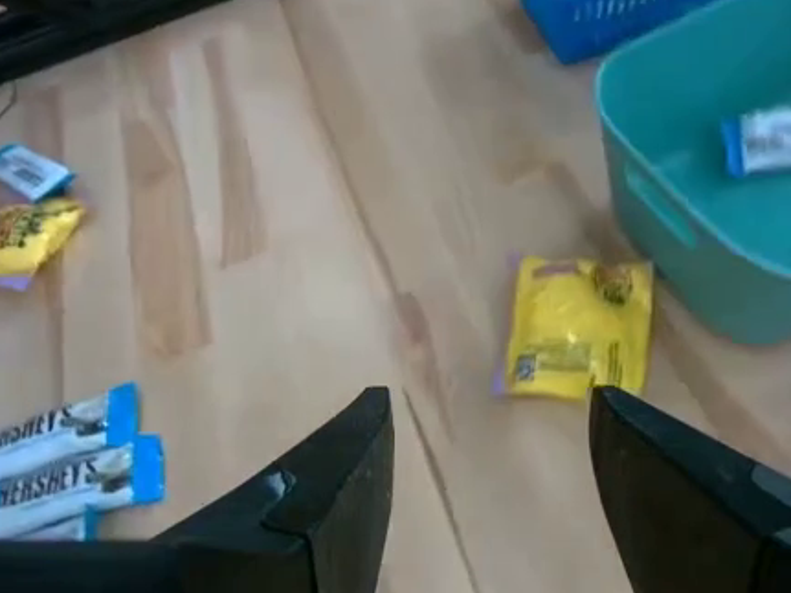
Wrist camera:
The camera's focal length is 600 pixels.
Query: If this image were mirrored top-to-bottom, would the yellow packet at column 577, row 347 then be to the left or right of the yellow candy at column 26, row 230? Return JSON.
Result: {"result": "right"}
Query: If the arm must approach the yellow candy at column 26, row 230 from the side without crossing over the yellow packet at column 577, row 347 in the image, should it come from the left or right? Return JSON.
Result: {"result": "left"}
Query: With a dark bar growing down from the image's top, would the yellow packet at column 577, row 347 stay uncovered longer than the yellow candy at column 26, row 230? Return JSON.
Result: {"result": "yes"}
